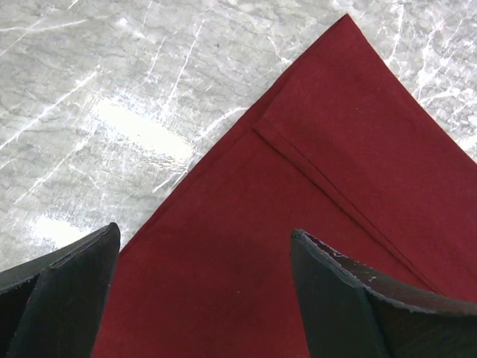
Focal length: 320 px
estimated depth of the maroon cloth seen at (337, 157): 279 millimeters
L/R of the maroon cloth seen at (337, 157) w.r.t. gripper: right
